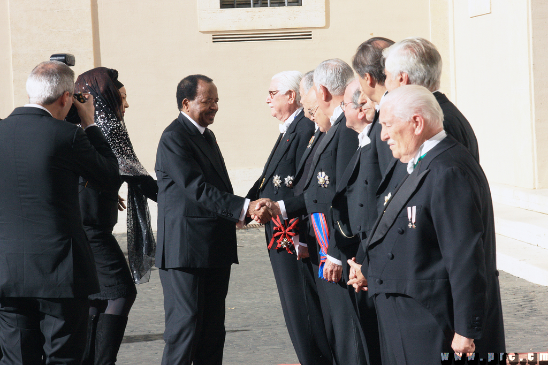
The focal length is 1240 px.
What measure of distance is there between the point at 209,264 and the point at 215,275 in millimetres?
239

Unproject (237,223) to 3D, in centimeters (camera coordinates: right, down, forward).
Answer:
(-22, 25, 766)

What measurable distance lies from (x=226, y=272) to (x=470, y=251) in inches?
138

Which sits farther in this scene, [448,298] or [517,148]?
[517,148]

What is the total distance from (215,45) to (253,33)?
0.71 metres

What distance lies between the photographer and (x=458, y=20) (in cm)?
2159

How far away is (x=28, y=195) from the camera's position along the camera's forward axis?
5.66 metres

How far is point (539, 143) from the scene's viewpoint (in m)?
17.5

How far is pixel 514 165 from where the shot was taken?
18.7 meters

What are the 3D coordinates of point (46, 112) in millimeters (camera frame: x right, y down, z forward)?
(-1066, -330, 5836)

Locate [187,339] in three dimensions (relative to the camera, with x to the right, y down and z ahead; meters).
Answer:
(-0.51, 0.92, 7.27)

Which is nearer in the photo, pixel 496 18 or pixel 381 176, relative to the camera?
pixel 381 176

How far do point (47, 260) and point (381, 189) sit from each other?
157 centimetres

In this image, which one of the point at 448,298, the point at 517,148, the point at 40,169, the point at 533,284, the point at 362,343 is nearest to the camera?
the point at 448,298

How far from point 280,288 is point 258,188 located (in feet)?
2.87

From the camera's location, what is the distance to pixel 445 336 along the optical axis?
4.55m

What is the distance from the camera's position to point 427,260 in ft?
15.0

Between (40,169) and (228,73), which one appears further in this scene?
(228,73)

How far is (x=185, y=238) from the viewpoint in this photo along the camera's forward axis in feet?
24.3

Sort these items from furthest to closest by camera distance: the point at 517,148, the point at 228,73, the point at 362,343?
the point at 228,73
the point at 517,148
the point at 362,343

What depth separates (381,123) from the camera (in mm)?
4844

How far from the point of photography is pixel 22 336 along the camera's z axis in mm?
5730

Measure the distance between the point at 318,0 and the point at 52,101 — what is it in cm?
1605
